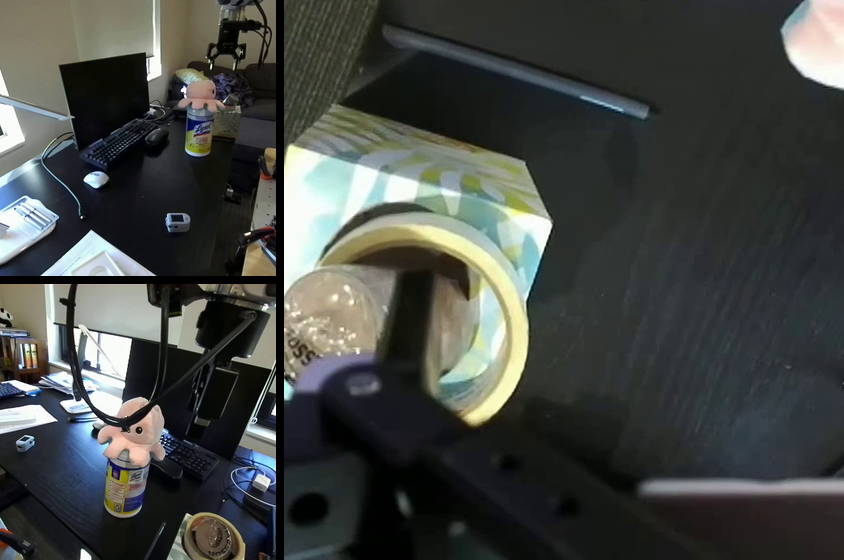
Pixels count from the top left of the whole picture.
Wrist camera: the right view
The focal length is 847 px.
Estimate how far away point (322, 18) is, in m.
1.146
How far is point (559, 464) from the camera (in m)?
0.092
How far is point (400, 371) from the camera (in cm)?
12.3
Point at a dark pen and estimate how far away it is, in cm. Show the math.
Position in the image: (522, 72)
Edge pixels: (382, 32), (650, 111)
Apparent size = sqrt((650 - 382)**2 + (111 - 32)**2) = 279 px
Physical size ~ 15.3 cm
Depth = focal length * physical size / apparent size = 847 * 15.3 / 279 = 46.4 cm
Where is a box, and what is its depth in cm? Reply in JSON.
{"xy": [291, 207], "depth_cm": 34.3}
